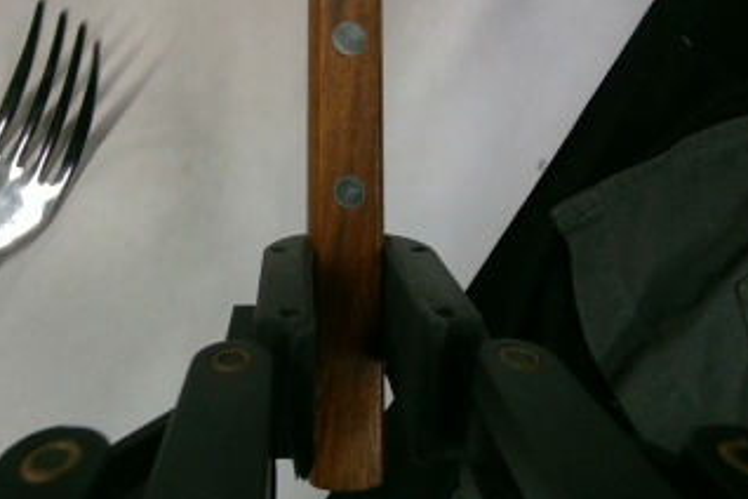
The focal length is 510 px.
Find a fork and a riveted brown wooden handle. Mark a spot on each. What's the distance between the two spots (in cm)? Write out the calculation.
Fork: pixel (24, 165), depth ≈ 13.5 cm
Riveted brown wooden handle: pixel (346, 36), depth ≈ 8.2 cm
Gap in the image plane ≈ 8.2 cm
Depth gap = 13.5 − 8.2 = 5.3 cm
Distance = √(gap in the image plane² + depth gap²) = √(8.2² + 5.3²) = 9.8 cm
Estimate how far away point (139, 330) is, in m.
0.142
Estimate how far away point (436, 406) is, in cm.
7.1
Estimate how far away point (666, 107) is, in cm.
22.8
